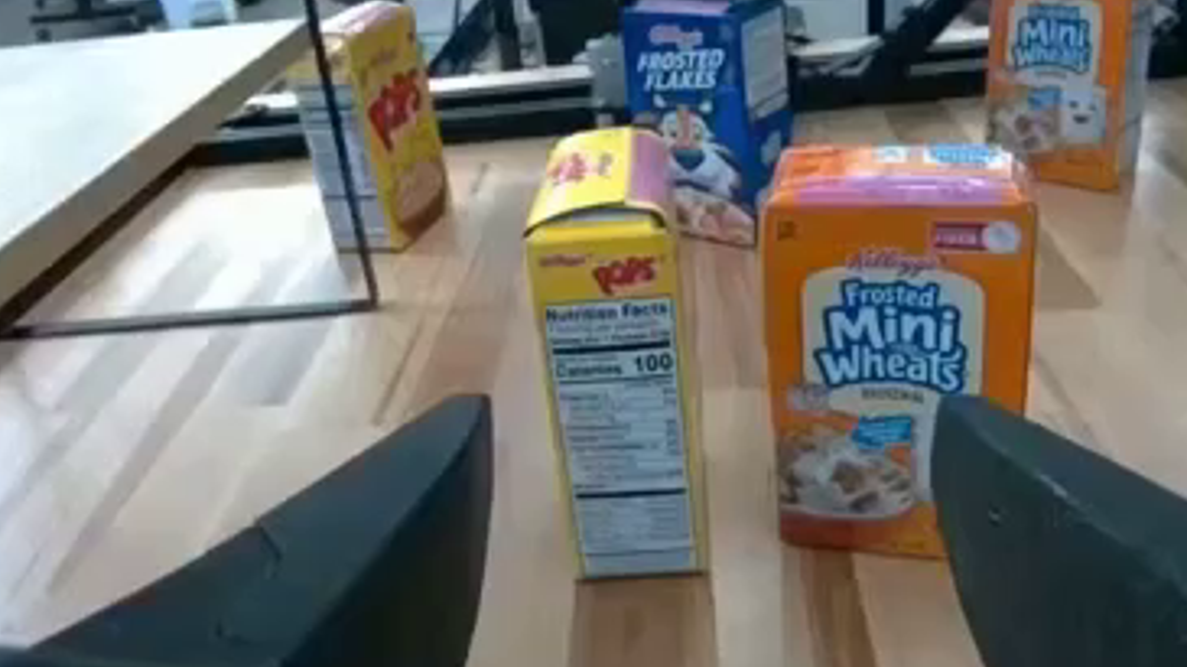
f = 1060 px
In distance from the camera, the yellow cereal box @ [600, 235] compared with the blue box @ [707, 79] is closer.
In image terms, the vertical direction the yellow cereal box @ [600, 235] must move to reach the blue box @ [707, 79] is up.
